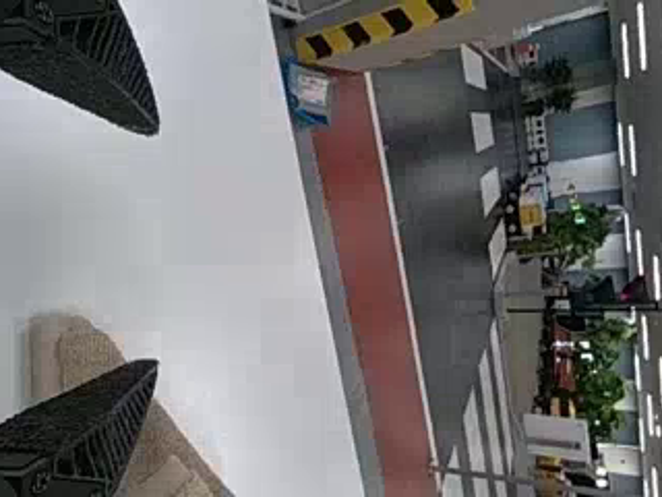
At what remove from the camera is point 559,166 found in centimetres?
1409.2

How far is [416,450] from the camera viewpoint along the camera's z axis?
309.9cm

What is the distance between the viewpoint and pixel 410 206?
136.33 inches

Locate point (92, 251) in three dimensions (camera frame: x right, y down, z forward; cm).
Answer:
(-15.0, 0.2, 28.1)

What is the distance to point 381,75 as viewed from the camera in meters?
3.145

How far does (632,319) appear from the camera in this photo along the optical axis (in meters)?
12.430

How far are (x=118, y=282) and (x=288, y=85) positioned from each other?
5.773 ft

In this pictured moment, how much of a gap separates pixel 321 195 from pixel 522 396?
306.78 inches

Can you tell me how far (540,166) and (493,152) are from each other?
24.221 ft

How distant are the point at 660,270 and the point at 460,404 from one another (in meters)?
7.378

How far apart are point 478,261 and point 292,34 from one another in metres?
4.453

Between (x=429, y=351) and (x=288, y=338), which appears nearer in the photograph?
(x=288, y=338)

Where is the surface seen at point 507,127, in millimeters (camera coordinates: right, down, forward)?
(4088, -2797, 10266)

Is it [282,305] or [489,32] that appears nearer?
[282,305]

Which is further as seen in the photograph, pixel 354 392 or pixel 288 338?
pixel 354 392

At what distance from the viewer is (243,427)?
382mm

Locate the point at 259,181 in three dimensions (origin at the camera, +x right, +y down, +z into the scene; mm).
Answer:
(-68, -64, 427)

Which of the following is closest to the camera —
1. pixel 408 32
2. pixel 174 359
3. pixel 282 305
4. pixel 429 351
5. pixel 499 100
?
pixel 174 359

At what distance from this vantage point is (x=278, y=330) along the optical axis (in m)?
0.433

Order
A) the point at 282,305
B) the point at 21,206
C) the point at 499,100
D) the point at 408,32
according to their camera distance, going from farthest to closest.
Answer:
the point at 499,100
the point at 408,32
the point at 282,305
the point at 21,206

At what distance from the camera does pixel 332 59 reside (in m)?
2.180

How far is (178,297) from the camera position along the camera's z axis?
336mm

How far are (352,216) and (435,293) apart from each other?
1688 mm
